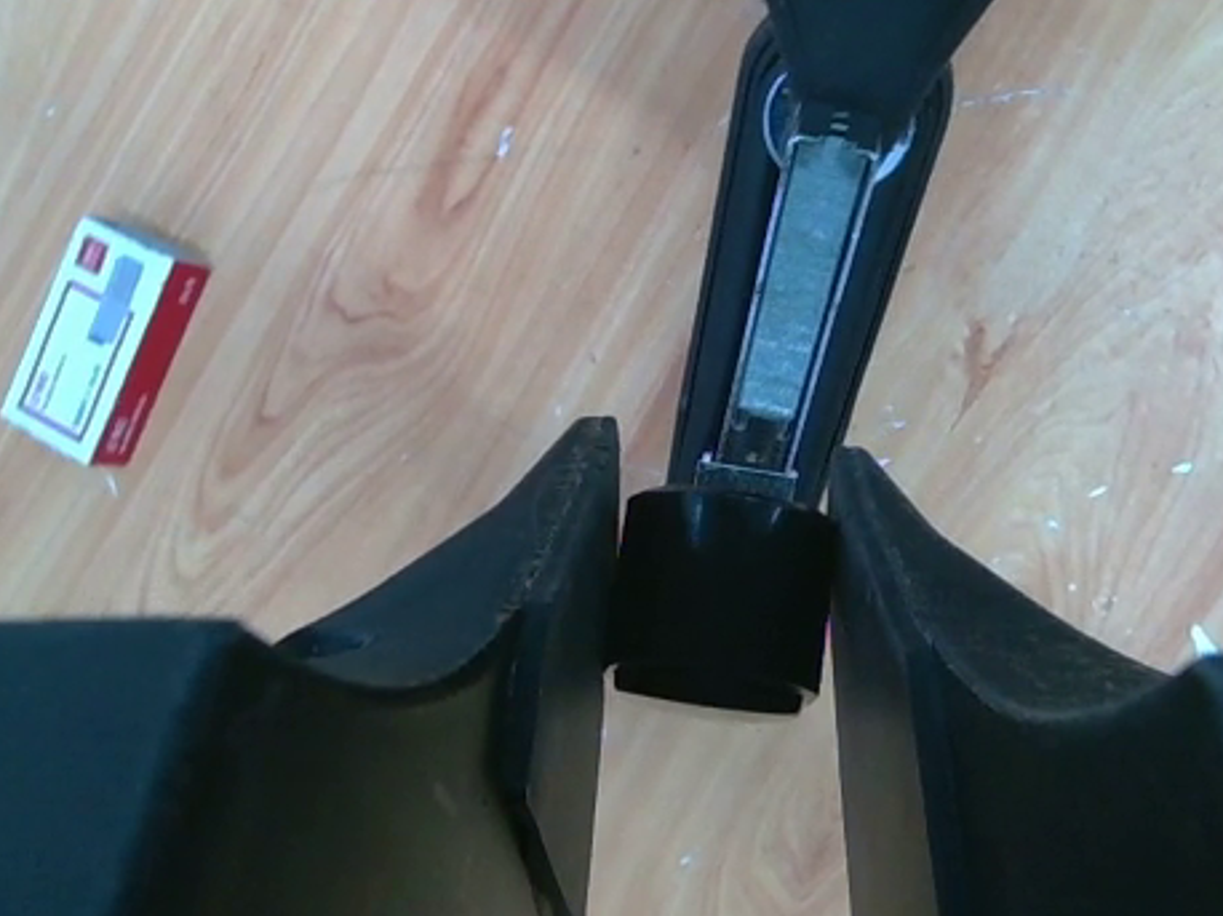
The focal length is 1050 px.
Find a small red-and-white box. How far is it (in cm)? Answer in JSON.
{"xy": [129, 289], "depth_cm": 31.1}
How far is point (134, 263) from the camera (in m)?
0.311
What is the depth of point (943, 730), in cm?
6.4
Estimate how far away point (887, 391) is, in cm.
27.7
